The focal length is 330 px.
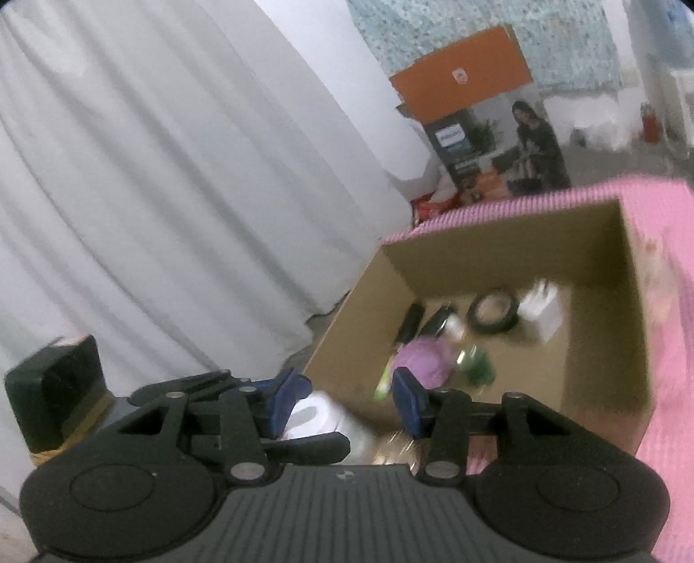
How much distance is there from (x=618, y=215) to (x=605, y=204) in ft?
0.059

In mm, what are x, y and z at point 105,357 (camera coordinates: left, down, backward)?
(810, 246, -881)

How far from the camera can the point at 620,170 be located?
0.984 meters

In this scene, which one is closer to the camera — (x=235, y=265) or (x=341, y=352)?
(x=341, y=352)

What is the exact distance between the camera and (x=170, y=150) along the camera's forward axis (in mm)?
1044

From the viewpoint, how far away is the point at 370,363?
0.394 m

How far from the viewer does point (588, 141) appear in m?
1.198

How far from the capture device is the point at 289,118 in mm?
1375

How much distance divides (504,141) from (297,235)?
0.902 m

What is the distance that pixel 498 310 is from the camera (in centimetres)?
36.5

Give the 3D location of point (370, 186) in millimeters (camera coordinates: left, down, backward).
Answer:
(-109, -448, -1521)

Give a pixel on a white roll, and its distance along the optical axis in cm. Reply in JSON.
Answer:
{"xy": [322, 419], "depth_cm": 27.8}

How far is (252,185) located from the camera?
49.92 inches

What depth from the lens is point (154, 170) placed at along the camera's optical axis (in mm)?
1009

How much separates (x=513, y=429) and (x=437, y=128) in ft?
3.754

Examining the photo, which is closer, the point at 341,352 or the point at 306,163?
the point at 341,352

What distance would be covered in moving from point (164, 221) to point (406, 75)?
3.134 feet

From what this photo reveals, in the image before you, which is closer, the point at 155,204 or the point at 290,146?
the point at 155,204
